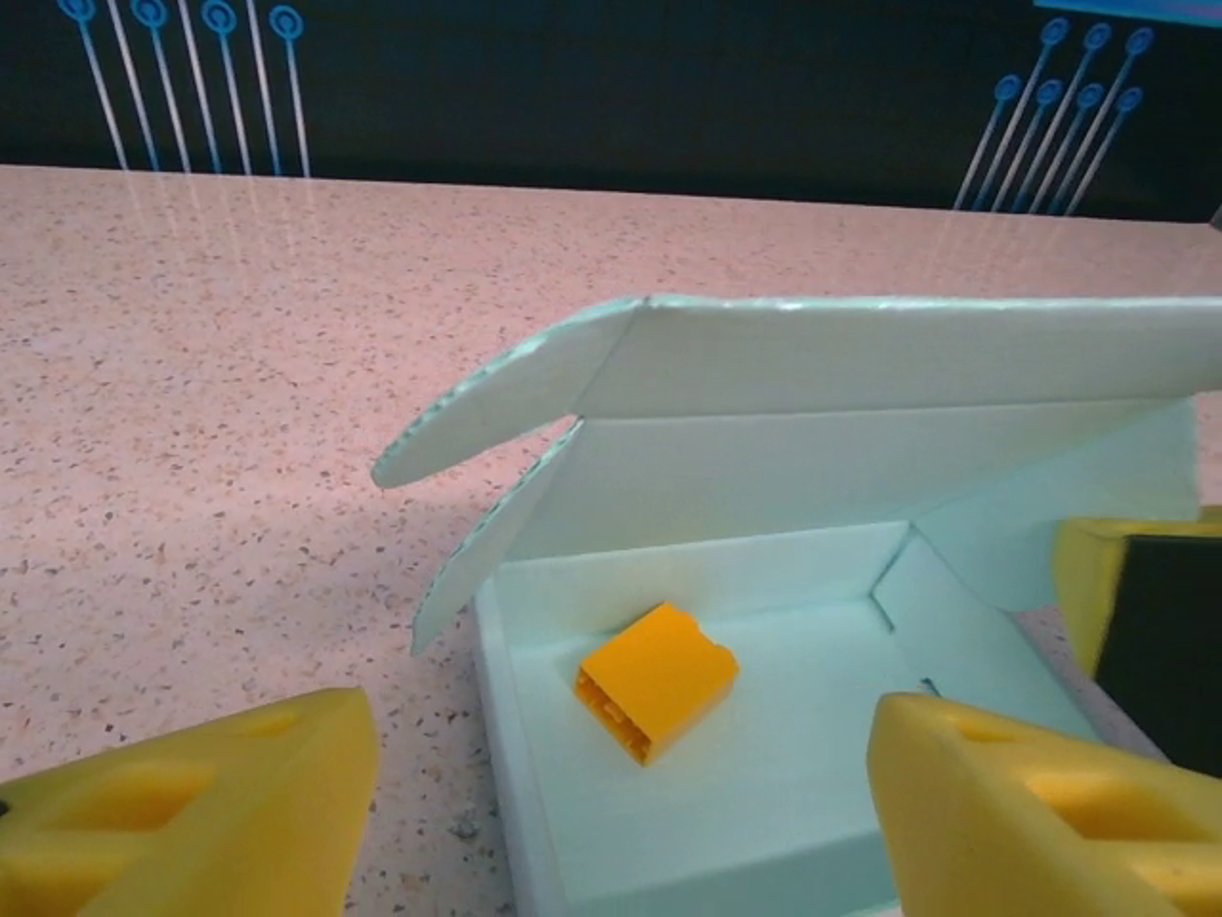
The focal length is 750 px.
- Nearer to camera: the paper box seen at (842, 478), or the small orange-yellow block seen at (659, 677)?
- the paper box
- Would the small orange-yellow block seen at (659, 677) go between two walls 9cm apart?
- yes
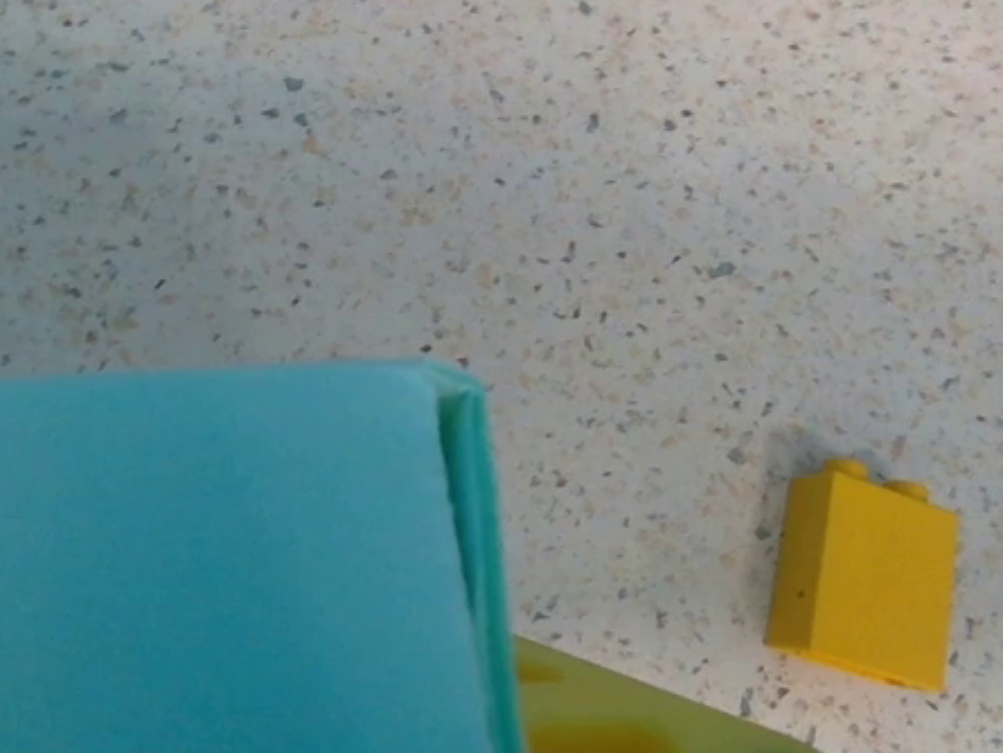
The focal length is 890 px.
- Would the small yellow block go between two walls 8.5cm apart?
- yes
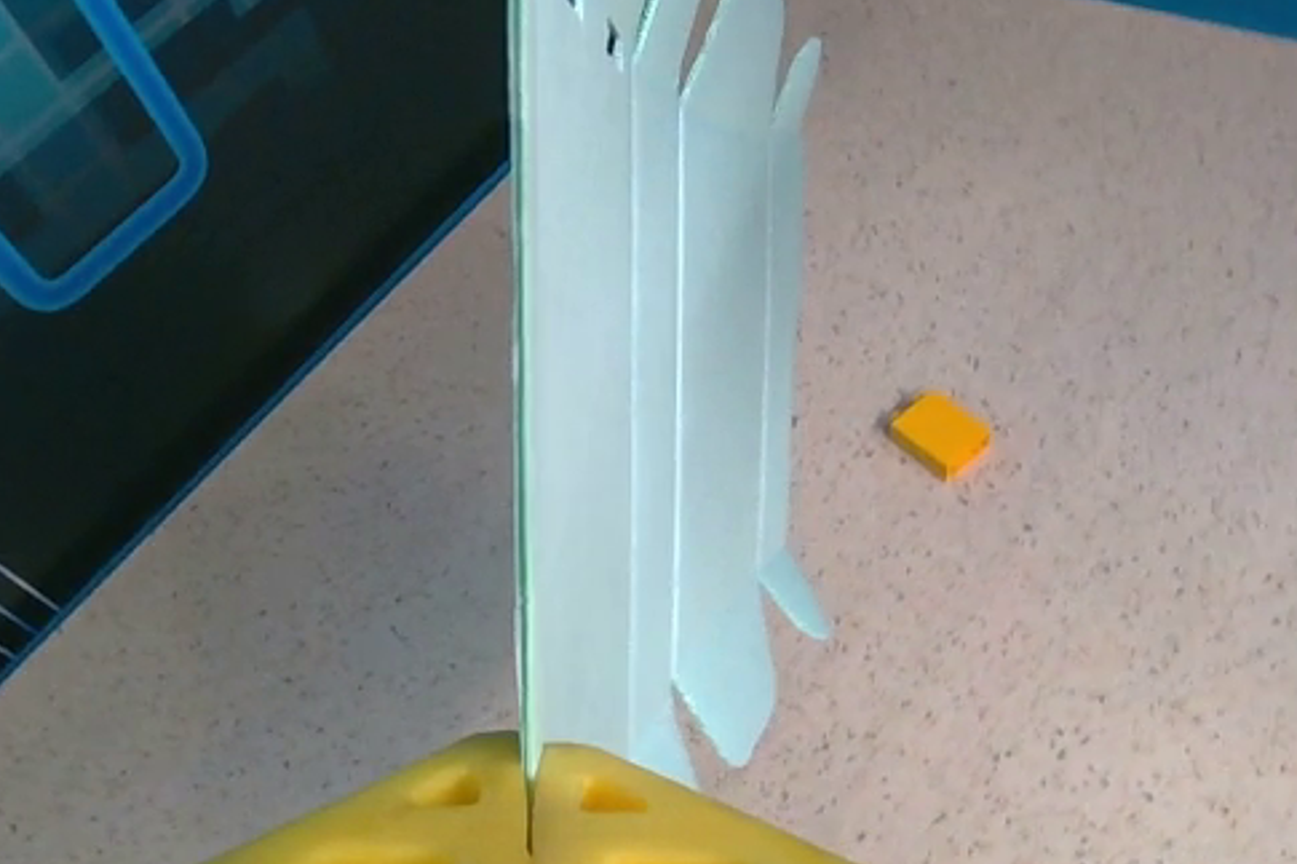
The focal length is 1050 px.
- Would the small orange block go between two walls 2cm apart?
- no
